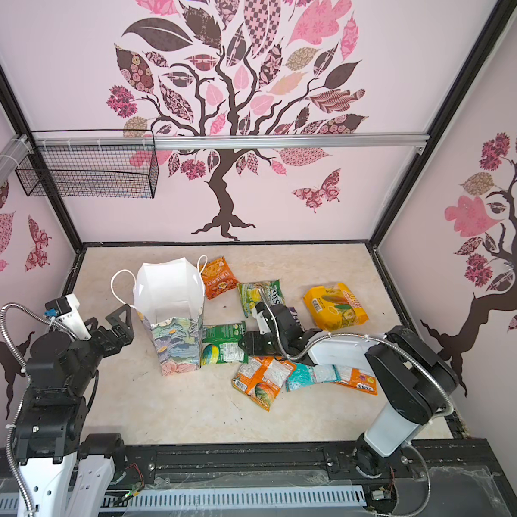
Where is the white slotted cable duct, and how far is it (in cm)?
(344, 493), 72.2 cm
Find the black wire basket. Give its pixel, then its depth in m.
(111, 171), 0.814 m
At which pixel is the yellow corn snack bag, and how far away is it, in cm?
(331, 306), 98.6 cm
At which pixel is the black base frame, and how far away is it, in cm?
(460, 478), 74.1 cm
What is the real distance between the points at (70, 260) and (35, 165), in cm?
39.3
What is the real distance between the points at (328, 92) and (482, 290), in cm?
65.6
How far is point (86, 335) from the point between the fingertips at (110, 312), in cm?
10.5
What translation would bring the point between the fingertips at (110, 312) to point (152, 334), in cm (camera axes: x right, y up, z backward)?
8.0, -5.7, -4.9
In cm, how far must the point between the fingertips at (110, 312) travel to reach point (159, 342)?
14.7
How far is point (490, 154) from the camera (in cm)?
76.6
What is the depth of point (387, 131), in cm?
95.2
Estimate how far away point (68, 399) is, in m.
0.48
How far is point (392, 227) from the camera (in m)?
1.18
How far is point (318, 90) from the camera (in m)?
0.85
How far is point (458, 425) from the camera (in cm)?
85.3
